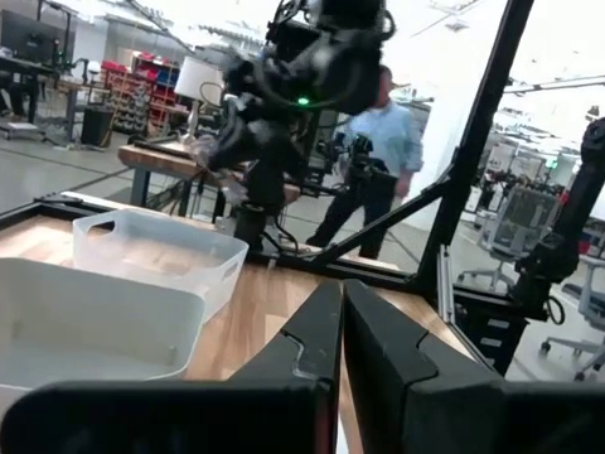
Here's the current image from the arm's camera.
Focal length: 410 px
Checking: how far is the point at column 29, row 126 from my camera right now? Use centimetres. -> The depth is 433.8 cm.
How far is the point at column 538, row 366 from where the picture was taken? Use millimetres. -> Somewhere near 2574 mm.
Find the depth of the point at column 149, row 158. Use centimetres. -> About 165.5 cm from the camera.
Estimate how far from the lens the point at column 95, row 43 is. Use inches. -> 166.1 in.
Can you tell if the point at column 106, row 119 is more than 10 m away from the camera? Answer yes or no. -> No.
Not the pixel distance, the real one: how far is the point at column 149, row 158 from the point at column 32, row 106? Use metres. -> My estimate is 3.617 m.
